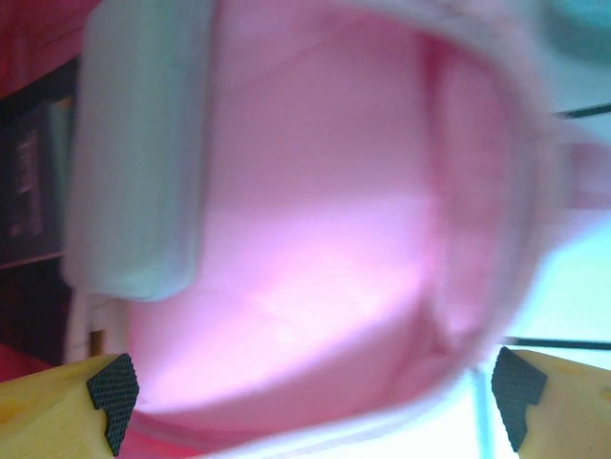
<question>Suppose the pale mint pouch at column 138, row 163 leans over sideways onto the dark navy book at column 29, row 182. Which side of the pale mint pouch at column 138, row 163 should be propped, right or left, camera's view?
A. right
B. left</question>
<answer>B.</answer>
<question>If the arm must approach the pale mint pouch at column 138, row 163 from the side without crossing over the dark navy book at column 29, row 182 in the image, should it come from the right or left?
A. right
B. left</question>
<answer>A.</answer>
